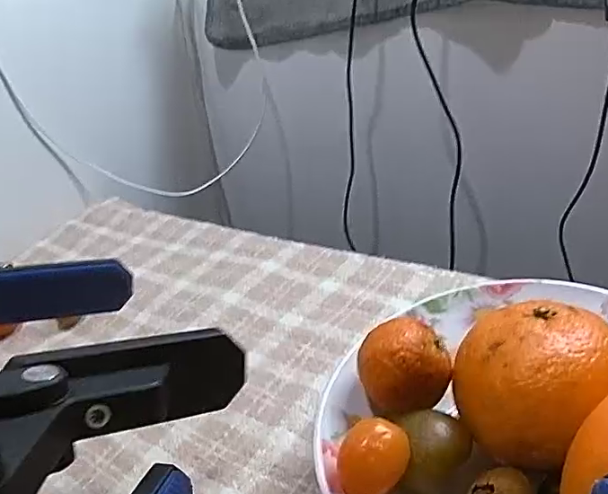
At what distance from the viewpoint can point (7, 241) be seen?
0.470 metres

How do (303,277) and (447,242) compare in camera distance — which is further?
(447,242)

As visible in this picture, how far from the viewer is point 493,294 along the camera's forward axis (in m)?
0.257

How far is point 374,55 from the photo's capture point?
1.610 feet

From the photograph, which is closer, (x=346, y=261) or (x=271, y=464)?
(x=271, y=464)

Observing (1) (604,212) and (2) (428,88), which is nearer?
(1) (604,212)

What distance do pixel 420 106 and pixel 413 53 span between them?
5.1cm

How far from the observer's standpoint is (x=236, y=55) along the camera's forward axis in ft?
1.905

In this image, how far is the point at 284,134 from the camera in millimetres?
598

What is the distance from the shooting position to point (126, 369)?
4.24 inches

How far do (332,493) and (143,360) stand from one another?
0.096 m

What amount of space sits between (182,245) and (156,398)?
1.073 ft

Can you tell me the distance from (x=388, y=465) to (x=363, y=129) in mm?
416

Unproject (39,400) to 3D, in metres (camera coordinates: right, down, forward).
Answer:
(-0.047, 0.025, 0.087)

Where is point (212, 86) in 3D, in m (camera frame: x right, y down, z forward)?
(-0.109, -0.187, 0.623)

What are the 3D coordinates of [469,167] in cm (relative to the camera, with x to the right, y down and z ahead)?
(14.9, -7.6, 49.1)

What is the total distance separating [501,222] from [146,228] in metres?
0.320

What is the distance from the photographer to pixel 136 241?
0.446 metres

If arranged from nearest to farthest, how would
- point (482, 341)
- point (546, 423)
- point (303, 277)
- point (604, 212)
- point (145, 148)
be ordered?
point (546, 423)
point (482, 341)
point (303, 277)
point (604, 212)
point (145, 148)

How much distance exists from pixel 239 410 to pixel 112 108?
1.320 ft

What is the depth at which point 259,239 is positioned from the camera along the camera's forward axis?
1.333 ft

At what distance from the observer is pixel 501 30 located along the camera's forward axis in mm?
411

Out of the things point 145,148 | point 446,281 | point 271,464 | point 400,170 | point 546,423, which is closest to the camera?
point 546,423
